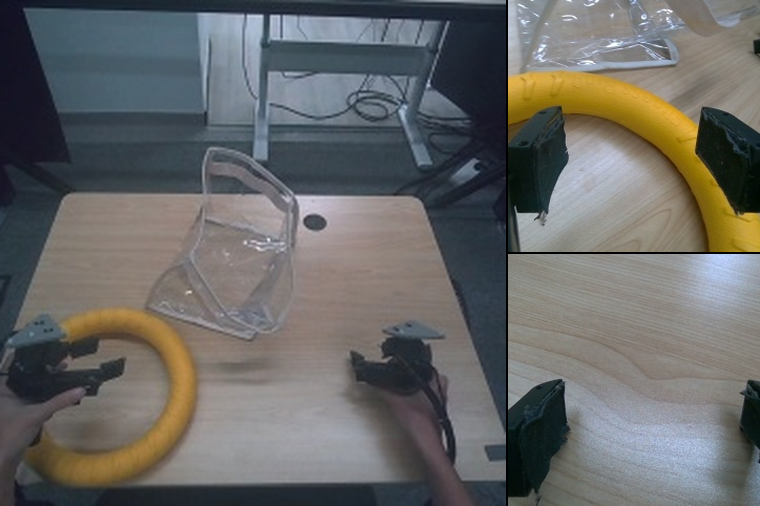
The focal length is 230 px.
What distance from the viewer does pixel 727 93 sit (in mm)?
321

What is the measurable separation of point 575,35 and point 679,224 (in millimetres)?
254

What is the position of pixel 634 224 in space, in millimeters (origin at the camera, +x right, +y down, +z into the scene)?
(0, 82, 190)

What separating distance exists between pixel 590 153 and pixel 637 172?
0.05m

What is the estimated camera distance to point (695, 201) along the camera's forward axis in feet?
0.71

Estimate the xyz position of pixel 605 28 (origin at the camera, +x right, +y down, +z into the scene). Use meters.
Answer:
(-0.041, -0.138, 0.320)

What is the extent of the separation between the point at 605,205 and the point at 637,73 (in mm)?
170

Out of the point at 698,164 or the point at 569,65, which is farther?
the point at 569,65

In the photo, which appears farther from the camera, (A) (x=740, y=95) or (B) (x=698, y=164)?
(A) (x=740, y=95)

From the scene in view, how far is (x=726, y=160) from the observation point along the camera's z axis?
9.0 cm

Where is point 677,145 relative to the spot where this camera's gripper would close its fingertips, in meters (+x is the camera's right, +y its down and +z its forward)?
(0.042, 0.022, 0.103)

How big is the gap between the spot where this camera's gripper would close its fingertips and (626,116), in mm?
110

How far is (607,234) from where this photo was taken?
0.586ft

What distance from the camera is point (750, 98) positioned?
1.087ft

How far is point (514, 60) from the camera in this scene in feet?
0.80

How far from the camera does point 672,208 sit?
20.7 cm

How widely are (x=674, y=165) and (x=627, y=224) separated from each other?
0.250ft

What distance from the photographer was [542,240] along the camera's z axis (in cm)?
16.2

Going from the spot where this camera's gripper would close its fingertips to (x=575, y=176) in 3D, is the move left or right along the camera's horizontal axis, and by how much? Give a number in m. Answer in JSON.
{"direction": "left", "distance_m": 0.048}

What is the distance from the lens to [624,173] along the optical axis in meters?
0.21

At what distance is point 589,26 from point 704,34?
160mm

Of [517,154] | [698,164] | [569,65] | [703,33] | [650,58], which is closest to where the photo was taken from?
[517,154]

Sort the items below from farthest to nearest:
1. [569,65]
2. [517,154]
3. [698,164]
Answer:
1. [569,65]
2. [698,164]
3. [517,154]

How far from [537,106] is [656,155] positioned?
0.402 ft

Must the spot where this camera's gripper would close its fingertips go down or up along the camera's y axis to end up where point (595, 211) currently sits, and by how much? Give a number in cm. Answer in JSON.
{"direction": "down", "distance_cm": 7.5}

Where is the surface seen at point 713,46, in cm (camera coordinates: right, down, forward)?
(12.8, -12.9, 37.8)

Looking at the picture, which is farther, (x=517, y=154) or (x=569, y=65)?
(x=569, y=65)
